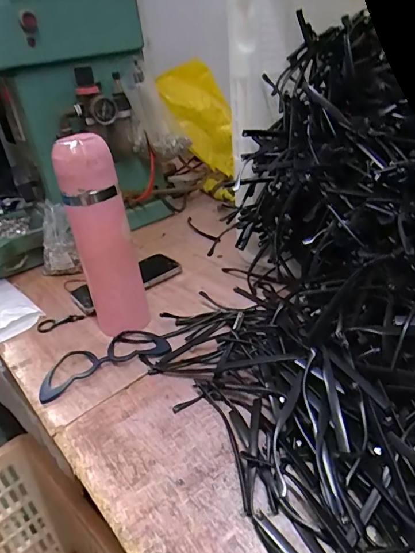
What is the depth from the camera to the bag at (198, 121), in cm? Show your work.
Opposite edges: (171, 68), (233, 201)
Actual size parallel to the image plane ≈ 31.8 cm
Apparent size = √((233 − 171)² + (201 − 68)²) = 147 px
Focal length ≈ 420 px
Distance = focal length × actual size / apparent size = 420 × 31.8 / 147 = 90.9 cm
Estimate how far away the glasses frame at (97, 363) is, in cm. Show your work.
Opposite edges: (38, 392), (166, 339)
Actual size parallel to the image plane ≈ 16.1 cm
Apparent size = √((166 − 38)² + (392 − 339)²) = 139 px
Distance = focal length × actual size / apparent size = 420 × 16.1 / 139 = 48.6 cm
